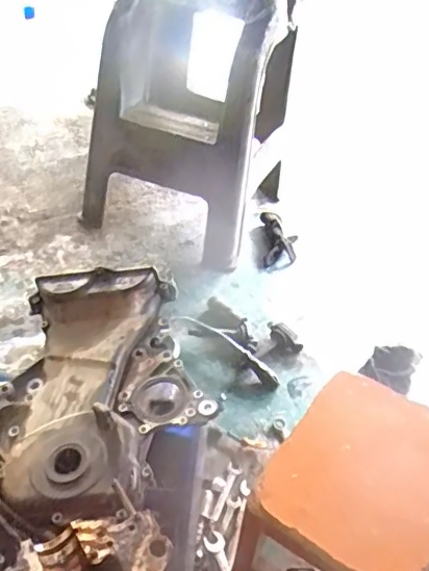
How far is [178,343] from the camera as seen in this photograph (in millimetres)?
1210

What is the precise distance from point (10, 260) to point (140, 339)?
23.34 inches

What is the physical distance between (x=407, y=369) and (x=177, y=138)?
2.372 ft

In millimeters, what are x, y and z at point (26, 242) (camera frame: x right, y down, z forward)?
(-458, -104, 1398)

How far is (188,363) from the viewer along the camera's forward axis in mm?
1192

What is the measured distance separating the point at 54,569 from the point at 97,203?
4.008ft

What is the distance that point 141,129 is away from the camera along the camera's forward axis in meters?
1.367

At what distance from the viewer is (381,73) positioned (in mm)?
1547

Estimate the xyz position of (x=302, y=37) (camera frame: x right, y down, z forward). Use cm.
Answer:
(22.0, -62.0, 146.9)

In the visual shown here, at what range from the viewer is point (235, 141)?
1.296m

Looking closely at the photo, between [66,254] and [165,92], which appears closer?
[66,254]

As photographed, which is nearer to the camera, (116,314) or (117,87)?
(116,314)

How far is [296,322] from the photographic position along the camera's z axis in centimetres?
134.2

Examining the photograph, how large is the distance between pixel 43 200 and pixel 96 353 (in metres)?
0.862

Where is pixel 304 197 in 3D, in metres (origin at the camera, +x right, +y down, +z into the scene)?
(0.254, -0.250, 1.649)

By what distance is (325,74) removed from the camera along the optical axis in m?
1.528

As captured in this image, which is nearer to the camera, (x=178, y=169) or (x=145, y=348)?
(x=145, y=348)

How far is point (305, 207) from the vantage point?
1.646m

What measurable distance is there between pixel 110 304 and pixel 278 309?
539 mm

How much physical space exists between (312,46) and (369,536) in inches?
47.03

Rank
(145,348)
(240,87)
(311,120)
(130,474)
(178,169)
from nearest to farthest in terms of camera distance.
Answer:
(130,474) < (145,348) < (240,87) < (178,169) < (311,120)

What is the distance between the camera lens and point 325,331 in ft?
4.402

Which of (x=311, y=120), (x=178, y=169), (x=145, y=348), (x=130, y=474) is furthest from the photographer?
(x=311, y=120)
